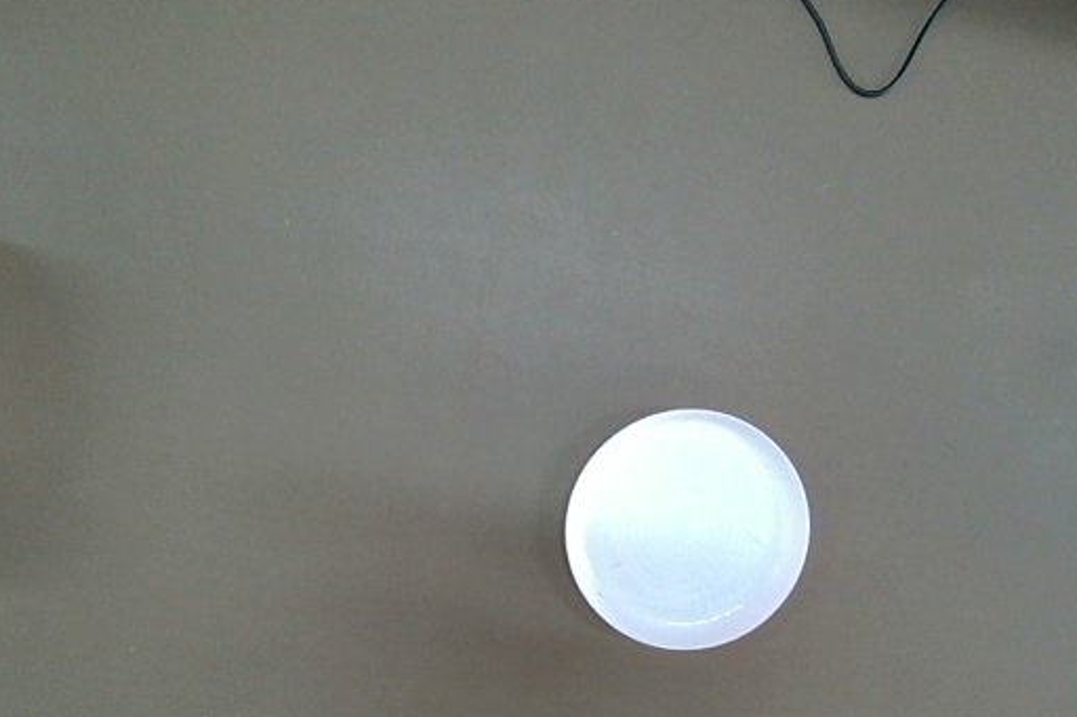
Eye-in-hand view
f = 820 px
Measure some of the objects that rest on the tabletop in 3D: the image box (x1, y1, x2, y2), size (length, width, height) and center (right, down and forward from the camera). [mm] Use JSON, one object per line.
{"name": "white round lid", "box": [566, 410, 810, 650], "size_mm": [179, 176, 17], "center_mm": [112, 130, 608]}

